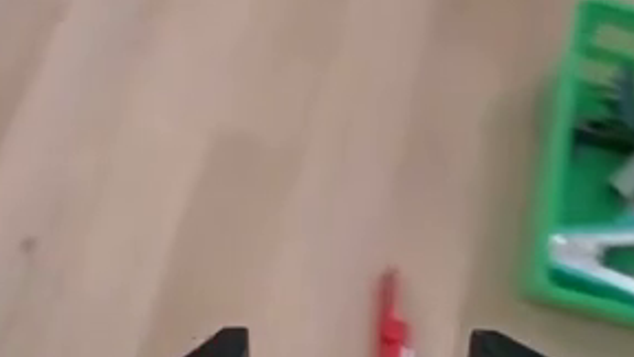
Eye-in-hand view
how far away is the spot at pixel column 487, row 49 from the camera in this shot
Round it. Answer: approximately 0.40 metres
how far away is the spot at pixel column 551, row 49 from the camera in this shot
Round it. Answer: approximately 0.41 metres
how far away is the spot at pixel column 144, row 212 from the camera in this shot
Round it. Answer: approximately 0.34 metres
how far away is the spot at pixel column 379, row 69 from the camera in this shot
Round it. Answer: approximately 0.39 metres
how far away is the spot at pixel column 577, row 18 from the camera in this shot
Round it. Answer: approximately 0.35 metres
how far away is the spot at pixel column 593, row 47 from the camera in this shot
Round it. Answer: approximately 0.37 metres
